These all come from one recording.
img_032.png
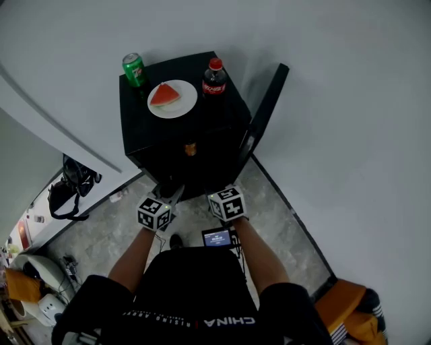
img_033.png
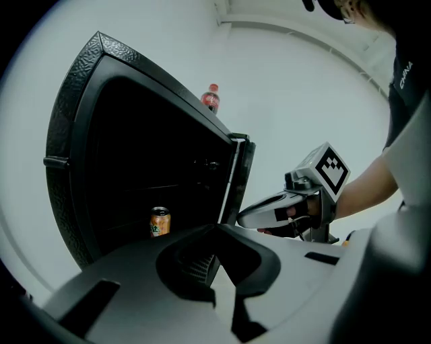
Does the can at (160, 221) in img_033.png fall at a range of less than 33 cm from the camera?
Yep

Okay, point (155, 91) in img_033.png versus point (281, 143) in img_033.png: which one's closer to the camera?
Point (155, 91) in img_033.png

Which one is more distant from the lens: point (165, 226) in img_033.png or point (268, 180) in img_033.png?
Point (268, 180) in img_033.png

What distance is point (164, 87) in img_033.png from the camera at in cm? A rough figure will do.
Approximately 9 cm

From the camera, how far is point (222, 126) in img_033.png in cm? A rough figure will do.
Approximately 22 cm

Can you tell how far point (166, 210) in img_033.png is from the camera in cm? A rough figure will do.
Approximately 28 cm

